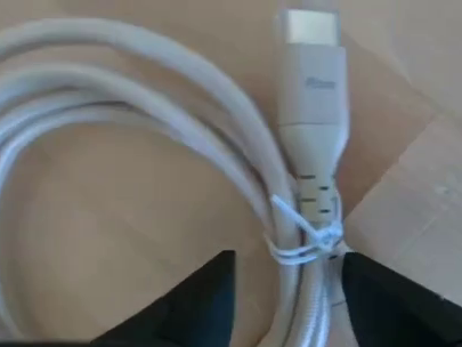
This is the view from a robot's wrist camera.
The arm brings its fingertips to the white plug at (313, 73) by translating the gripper 0.1 in right, 2.1 in up and 0.1 in back.
